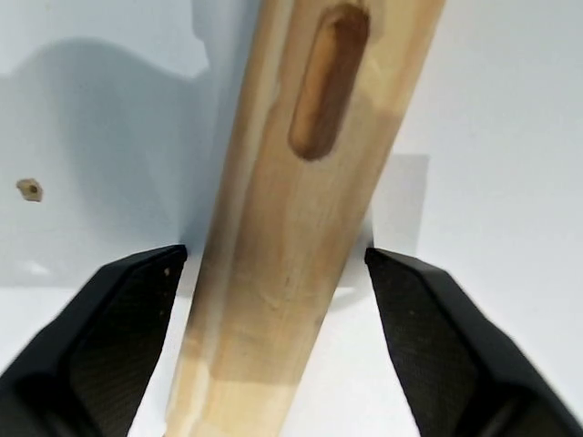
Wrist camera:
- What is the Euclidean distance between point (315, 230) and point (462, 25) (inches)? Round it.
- I'd say 3 inches.
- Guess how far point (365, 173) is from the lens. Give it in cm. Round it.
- That's 7 centimeters.
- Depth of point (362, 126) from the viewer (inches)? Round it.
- 3 inches.
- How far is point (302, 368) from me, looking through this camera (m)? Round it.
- Roughly 0.10 meters.
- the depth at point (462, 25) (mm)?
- The camera is 74 millimeters from point (462, 25).
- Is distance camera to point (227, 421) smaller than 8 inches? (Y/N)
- Y
